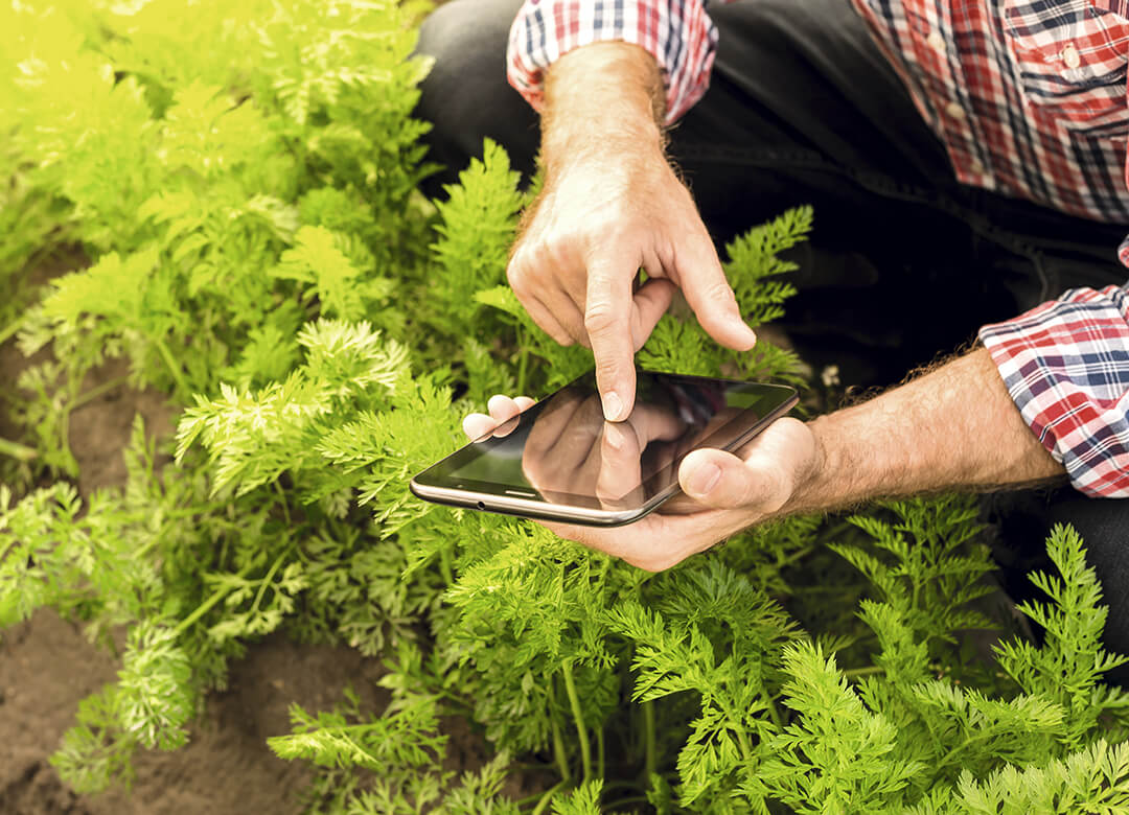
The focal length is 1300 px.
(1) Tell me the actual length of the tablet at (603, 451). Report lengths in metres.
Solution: 0.200
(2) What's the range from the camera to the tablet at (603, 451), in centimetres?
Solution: 66.8
